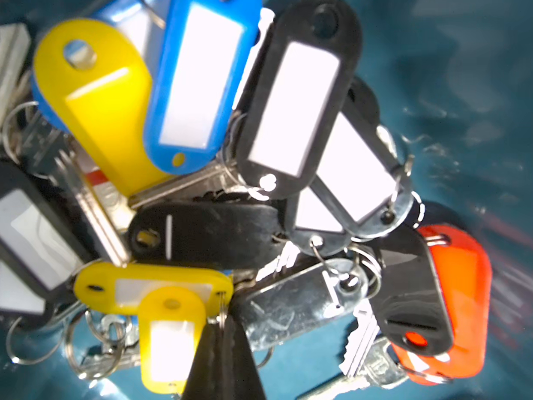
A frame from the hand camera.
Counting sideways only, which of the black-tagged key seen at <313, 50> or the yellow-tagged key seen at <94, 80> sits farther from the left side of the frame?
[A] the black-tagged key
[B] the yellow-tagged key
A
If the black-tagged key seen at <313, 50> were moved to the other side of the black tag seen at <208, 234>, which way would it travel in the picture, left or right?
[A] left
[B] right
A
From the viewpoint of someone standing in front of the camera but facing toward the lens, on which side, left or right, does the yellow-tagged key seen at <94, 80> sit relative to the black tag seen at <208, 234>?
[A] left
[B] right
B
